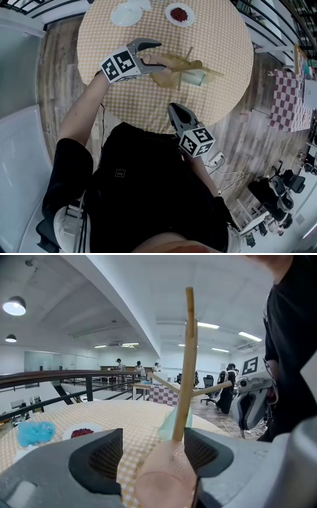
Between the trunk @ (187, 359) and pixel (150, 313), what's the distance? Reply in plain English.
3.77 metres
Compute the depth of pixel (108, 330) in camera coordinates. Reply in plain English.
4.28 metres.
What distance is the trunk @ (187, 359) from the camera at? Reply in plain English.
Approximately 0.13 metres.
Depth-wise, pixel (108, 316) or pixel (158, 328): which comes first? Reply in plain English.
Looks like pixel (108, 316).
In terms of distance from the camera, by what margin does pixel (165, 316) exceed pixel (150, 313)? Reply in plain English.
By about 0.60 metres.
